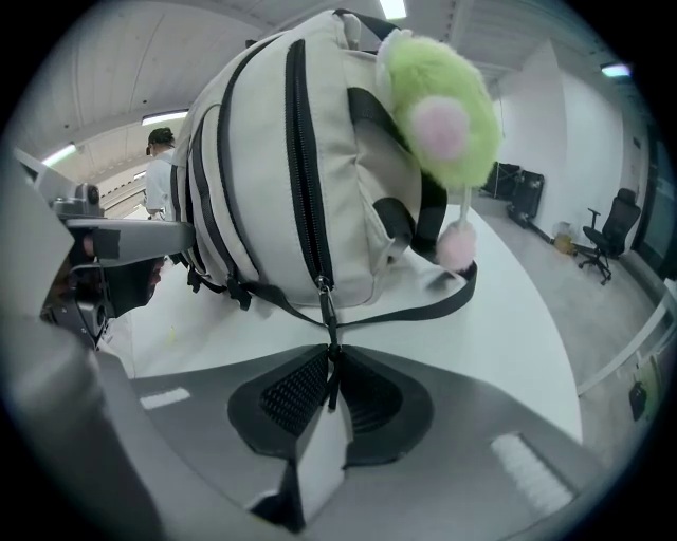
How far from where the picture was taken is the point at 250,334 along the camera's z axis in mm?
138

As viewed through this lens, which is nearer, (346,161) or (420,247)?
(346,161)

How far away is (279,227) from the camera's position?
0.338 feet

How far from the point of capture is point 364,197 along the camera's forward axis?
91mm

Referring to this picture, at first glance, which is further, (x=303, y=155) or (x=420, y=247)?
(x=420, y=247)

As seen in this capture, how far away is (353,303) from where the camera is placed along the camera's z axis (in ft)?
0.442

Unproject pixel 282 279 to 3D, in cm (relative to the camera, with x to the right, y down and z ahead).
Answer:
(-4.7, 0.9, 13.3)

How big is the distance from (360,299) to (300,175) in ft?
0.345

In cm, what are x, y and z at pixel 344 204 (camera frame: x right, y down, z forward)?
(0.4, -4.0, 9.6)

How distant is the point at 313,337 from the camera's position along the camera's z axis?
0.126 meters

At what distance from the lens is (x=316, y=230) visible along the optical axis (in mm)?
109

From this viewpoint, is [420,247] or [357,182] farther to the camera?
[420,247]

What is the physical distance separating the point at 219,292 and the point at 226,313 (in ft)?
0.171

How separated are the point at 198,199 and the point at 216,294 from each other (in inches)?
5.80

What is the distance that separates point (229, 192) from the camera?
9.7cm

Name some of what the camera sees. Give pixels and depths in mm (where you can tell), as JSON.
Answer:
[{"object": "black zipper track", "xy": [300, 159], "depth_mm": 96}, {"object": "green plush charm", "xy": [438, 115]}]

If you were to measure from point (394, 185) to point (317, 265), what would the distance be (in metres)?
0.079

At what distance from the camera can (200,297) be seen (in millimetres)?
208
